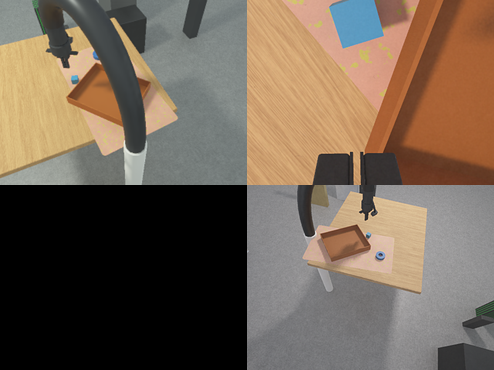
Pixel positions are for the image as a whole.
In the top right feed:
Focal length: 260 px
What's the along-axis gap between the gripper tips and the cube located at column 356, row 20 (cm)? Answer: 10.2 centimeters
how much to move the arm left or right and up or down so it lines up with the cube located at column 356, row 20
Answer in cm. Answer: Right: 0.1 centimeters, then up: 4.0 centimeters
